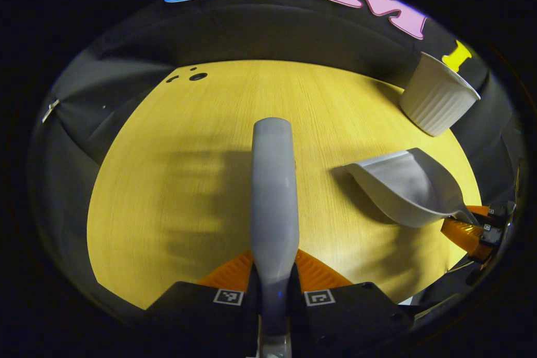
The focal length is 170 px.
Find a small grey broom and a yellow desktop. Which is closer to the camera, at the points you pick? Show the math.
Small grey broom: at (274, 192), depth: about 11.3 cm
Yellow desktop: at (177, 192), depth: about 19.6 cm
Depths: 11.3 < 19.6
Answer: small grey broom
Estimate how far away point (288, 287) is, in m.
0.087
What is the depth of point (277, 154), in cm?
12.6
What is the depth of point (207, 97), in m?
0.298
